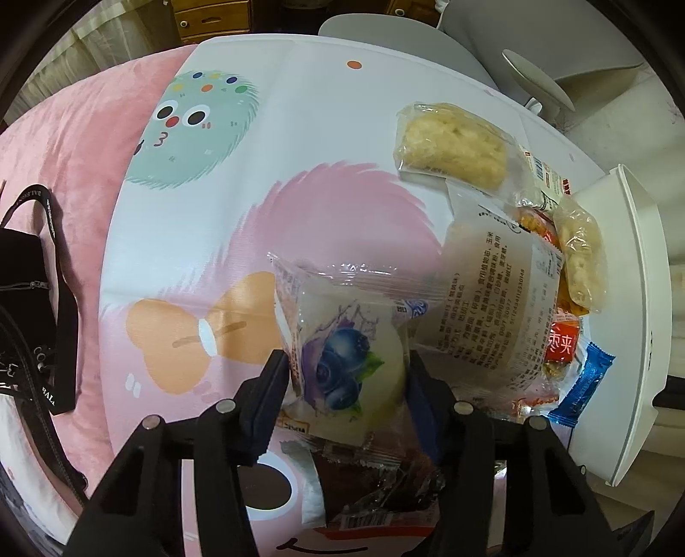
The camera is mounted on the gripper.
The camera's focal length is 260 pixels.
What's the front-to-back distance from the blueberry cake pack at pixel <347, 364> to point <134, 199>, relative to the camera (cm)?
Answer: 3.3 centimetres.
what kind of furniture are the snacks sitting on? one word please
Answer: table
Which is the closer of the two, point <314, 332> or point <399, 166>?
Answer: Point <314, 332>.
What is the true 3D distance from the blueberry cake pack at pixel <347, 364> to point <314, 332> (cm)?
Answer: 1.7 centimetres.
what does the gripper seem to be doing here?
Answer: it seems to be picking up or placing a wrapped snack among the other packaged foods.
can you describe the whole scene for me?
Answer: a two-fingered black gripper is reaching over a surface with a cartoon-print cover, around a packet with blueberries pictured on it. more wrapped snacks are piled to the right, next to a white bin or box. there's pink plush fabric with a black bag on the left, and a grey chair at the back.
